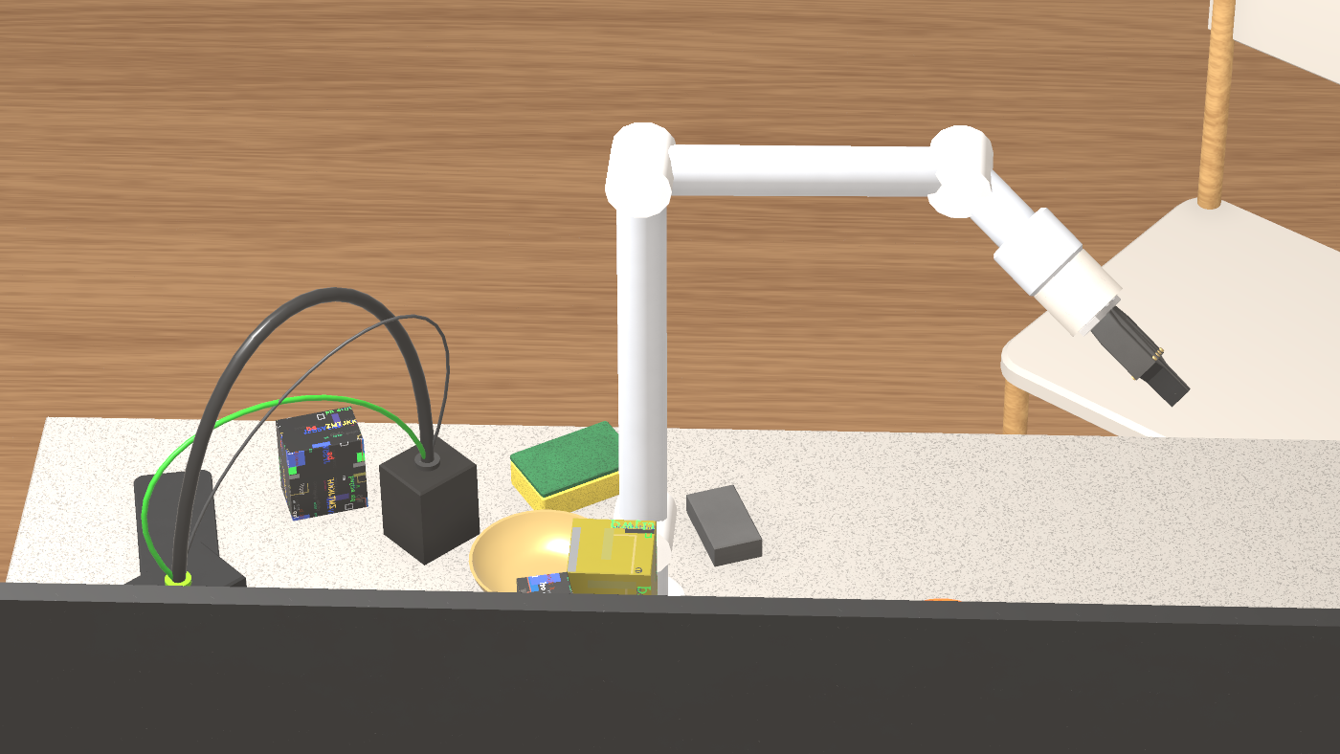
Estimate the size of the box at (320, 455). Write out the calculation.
Actual span ≈ 9.4 cm
Edge pixels: (313, 414), (331, 512)
Span in pixels = sqrt((331 - 313)^2 + (512 - 414)^2) = 100 px
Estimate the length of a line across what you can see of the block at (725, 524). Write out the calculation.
Actual span ≈ 5.2 cm
Edge pixels: (699, 538), (748, 513)
Span in pixels = sqrt((748 - 699)^2 + (538 - 513)^2) = 55 px
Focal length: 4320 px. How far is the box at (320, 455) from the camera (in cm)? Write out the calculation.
Depth = focal length * actual span / span in pixels = 4320 * 9.4 / 100 = 406.1 cm
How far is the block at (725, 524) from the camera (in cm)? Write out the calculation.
Depth = focal length * actual span / span in pixels = 4320 * 5.2 / 55 = 408.4 cm
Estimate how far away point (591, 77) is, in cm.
612.7
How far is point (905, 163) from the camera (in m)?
3.628
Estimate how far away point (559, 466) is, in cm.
398.4
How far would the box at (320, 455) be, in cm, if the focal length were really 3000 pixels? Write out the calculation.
Depth = focal length * actual span / span in pixels = 3000 * 9.4 / 100 = 282.0 cm
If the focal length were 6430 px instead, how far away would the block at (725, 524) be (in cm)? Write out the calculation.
Depth = focal length * actual span / span in pixels = 6430 * 5.2 / 55 = 607.9 cm
